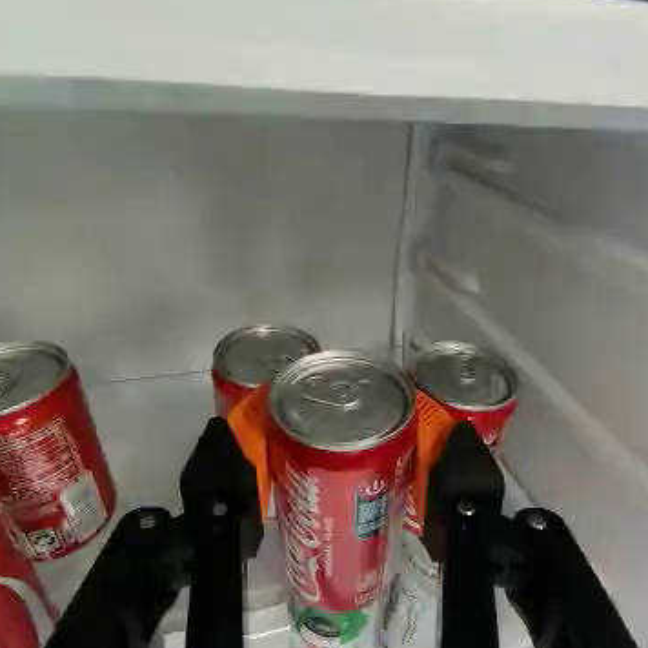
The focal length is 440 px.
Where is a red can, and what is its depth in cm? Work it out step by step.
Location: (339, 403)
Edge pixels: (277, 481), (406, 481)
Apparent span = 406 - 277 = 129 px
Actual span ≈ 4.8 cm
Distance = focal length · actual span / apparent span = 440 · 4.8 / 129 = 16.4 cm
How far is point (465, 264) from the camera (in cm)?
32.4
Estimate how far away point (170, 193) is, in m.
0.340
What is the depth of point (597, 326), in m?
0.217
